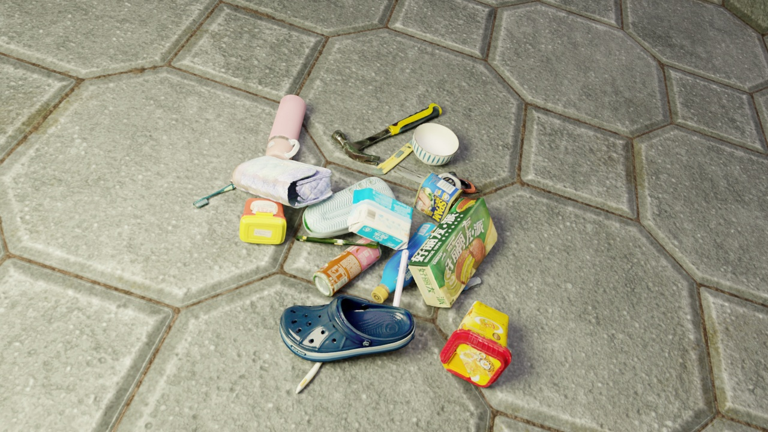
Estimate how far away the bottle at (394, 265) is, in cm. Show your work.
Edges: (422, 223), (382, 302)
Actual size ~ 18.4 cm
Apparent size = sqrt((422 - 382)**2 + (302 - 223)**2) = 89 px
Focal length ~ 550 px
Depth = focal length * actual size / apparent size = 550 * 18.4 / 89 = 113.7 cm
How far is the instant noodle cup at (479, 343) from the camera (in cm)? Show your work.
Edges: (502, 312), (462, 378)
Actual size ~ 14.8 cm
Apparent size = sqrt((502 - 462)**2 + (378 - 312)**2) = 77 px
Depth = focal length * actual size / apparent size = 550 * 14.8 / 77 = 105.7 cm
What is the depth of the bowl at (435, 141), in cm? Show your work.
Edges: (411, 143), (459, 143)
Actual size ~ 12.0 cm
Apparent size = 459 - 411 = 48 px
Depth = focal length * actual size / apparent size = 550 * 12.0 / 48 = 137.5 cm
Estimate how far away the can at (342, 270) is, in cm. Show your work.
Edges: (320, 292), (379, 247)
Actual size ~ 14.9 cm
Apparent size = sqrt((379 - 320)**2 + (292 - 247)**2) = 74 px
Depth = focal length * actual size / apparent size = 550 * 14.9 / 74 = 110.7 cm
